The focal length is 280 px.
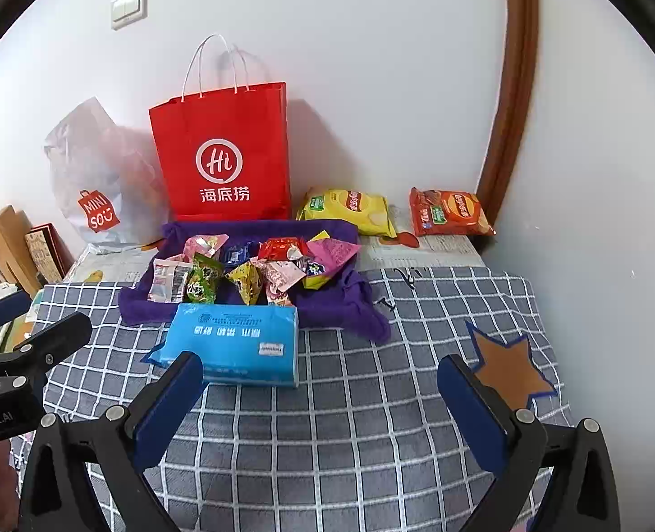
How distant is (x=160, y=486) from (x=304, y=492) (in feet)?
0.530

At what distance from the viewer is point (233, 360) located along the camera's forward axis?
0.268 m

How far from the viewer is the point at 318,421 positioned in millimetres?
274

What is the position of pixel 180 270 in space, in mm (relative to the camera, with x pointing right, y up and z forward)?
(-218, -5, 370)

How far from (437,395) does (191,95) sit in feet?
2.079

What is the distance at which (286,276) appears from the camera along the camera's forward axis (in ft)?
1.240

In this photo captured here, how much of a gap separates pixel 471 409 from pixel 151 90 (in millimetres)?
655

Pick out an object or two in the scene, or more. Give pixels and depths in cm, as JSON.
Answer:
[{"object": "white Miniso plastic bag", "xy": [93, 180], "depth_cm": 34.8}, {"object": "yellow chip bag", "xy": [346, 207], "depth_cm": 53.3}, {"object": "red paper bag", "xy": [224, 158], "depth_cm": 41.9}, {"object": "orange chip bag", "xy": [450, 212], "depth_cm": 55.4}, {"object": "blue tissue pack", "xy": [234, 338], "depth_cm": 28.5}, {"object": "grey checked cover", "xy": [359, 441], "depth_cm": 25.5}]

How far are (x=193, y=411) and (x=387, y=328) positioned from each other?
0.270 m

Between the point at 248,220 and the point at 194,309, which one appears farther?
the point at 248,220

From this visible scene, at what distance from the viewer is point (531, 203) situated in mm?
462

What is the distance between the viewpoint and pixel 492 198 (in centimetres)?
58.1

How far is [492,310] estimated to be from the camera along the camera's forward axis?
0.401 meters

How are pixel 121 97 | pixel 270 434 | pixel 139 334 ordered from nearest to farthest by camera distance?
1. pixel 270 434
2. pixel 139 334
3. pixel 121 97

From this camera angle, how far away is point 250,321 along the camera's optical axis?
0.301 meters

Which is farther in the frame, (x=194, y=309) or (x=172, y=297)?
(x=172, y=297)

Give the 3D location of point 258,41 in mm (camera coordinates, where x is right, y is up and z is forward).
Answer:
(-122, 414, 374)

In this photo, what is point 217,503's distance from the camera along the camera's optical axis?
188 mm
